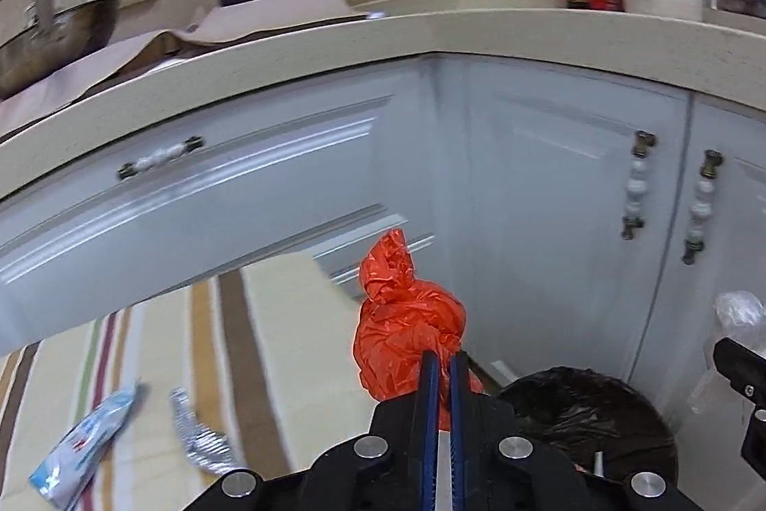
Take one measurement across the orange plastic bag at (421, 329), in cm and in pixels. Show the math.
True size ≈ 3.7 cm
Edge pixels: (359, 324), (462, 333)
Size in the image = √((462 − 359)² + (333 − 324)²) = 103 px
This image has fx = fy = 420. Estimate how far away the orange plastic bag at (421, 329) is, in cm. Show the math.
Depth = focal length × true size / size in the image = 420 × 3.7 / 103 = 15.1 cm
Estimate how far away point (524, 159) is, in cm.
54.6
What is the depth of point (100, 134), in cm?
34.6
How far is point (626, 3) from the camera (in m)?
0.674
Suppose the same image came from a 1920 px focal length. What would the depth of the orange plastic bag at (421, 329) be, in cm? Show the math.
Depth = focal length × true size / size in the image = 1920 × 3.7 / 103 = 69.0 cm
